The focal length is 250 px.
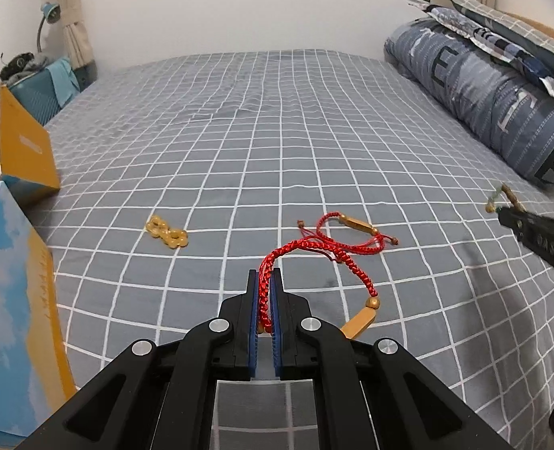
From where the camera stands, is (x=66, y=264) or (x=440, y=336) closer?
(x=440, y=336)

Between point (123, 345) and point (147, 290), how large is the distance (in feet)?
0.185

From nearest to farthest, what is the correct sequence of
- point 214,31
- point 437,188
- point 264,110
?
point 437,188 → point 264,110 → point 214,31

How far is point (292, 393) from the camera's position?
0.469 feet

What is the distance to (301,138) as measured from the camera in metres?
0.418

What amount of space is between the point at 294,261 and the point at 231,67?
84.7 cm

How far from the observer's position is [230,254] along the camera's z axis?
0.744 ft

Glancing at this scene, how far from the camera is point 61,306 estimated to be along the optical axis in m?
0.167

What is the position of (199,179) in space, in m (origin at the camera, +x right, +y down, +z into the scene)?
(-0.105, -0.061, 0.318)

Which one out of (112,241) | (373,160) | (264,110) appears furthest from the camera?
(264,110)

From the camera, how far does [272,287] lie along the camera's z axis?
0.332 feet

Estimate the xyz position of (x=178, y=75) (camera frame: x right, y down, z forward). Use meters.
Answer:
(-0.361, -0.559, 0.740)

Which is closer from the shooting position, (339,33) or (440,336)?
(440,336)

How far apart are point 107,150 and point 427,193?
58.3 cm

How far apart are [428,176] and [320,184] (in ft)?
0.640

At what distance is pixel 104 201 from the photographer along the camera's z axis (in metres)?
0.282

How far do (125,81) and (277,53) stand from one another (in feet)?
2.130

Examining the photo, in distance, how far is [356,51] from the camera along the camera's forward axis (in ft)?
2.873

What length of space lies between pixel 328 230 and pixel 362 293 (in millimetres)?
79

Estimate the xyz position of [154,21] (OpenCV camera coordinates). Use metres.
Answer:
(-0.531, -0.913, 0.714)

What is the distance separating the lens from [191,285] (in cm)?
20.1

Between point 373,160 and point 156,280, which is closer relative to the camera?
point 156,280

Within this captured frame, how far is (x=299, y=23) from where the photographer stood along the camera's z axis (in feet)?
2.604
